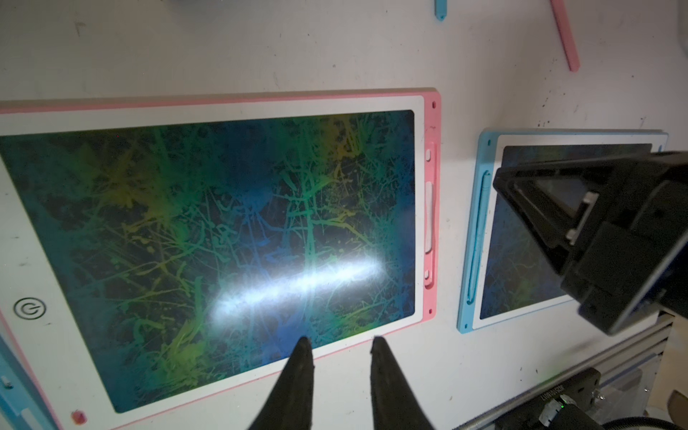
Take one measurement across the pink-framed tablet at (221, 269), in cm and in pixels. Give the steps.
Actual size ≈ 19.4 cm
Opposite edges: (216, 97), (226, 389)
Size in pixels = √((226 - 216)² + (389 - 97)²) = 292 px
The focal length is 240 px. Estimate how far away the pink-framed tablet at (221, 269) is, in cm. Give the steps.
Distance from the camera = focal length · actual size / size in pixels = 240 · 19.4 / 292 = 15.9 cm
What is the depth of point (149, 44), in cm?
12.7
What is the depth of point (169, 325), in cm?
16.0
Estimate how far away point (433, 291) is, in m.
0.227
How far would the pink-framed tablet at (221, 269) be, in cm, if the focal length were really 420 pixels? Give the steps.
Distance from the camera = focal length · actual size / size in pixels = 420 · 19.4 / 292 = 27.9 cm
